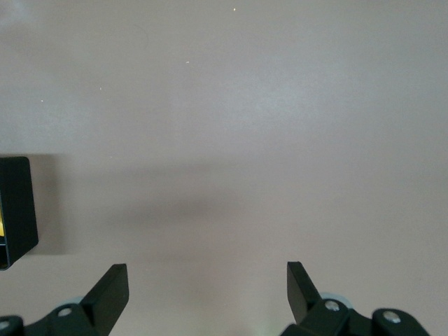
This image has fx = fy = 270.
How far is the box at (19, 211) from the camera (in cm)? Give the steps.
Actual span: about 22.8 cm
Edge pixels: (19, 156), (19, 258)
Span in the image = 258 - 156 = 102 px
Distance from the camera = focal length * actual span / span in the image = 270 * 22.8 / 102 = 60.4 cm
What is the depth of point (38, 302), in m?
0.70
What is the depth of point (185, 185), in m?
0.64
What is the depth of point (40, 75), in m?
0.61
